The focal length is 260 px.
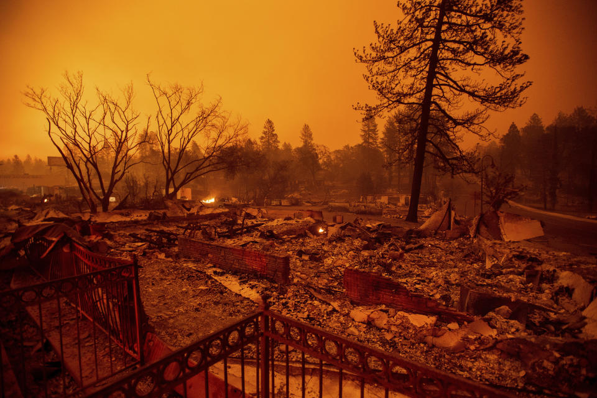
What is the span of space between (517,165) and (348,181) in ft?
108

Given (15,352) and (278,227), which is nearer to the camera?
(15,352)

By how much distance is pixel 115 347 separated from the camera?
13.5 feet

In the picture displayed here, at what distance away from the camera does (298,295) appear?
19.6 feet

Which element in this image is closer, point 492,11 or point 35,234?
point 35,234

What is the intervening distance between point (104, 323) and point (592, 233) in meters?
19.5

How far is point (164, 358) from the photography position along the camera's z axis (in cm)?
180

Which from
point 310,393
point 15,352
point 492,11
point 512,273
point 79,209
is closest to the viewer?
point 310,393

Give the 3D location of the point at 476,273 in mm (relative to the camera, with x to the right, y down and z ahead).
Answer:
(4666, 1953, 6773)

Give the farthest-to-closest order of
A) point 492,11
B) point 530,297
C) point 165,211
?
point 165,211, point 492,11, point 530,297

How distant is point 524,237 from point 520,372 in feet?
24.6

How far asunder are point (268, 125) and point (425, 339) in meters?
54.9

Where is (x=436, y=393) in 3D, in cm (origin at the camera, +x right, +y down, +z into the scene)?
(93, 132, 175)

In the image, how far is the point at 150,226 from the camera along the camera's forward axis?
50.7ft

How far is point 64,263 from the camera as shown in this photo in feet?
17.6

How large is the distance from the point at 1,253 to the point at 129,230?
23.2ft

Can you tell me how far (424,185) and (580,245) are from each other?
3899 centimetres

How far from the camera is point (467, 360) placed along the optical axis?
3.72m

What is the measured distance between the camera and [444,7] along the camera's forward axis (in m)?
13.6

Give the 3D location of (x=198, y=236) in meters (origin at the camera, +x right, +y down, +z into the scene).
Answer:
(-4.69, 1.73, 12.03)

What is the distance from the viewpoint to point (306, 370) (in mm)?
3662

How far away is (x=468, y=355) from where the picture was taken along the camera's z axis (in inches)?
150

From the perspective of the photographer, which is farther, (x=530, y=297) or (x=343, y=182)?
(x=343, y=182)
